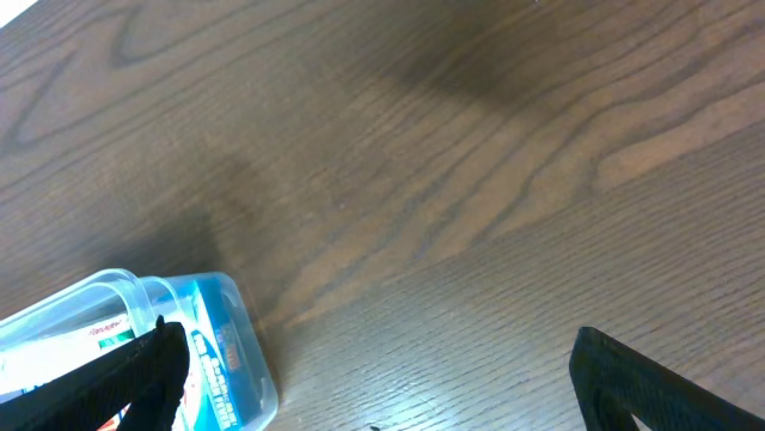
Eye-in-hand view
Robot, is the container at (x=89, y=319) under 0.09 m from your finger tips? Write 1 for yes and 0 for no. 0
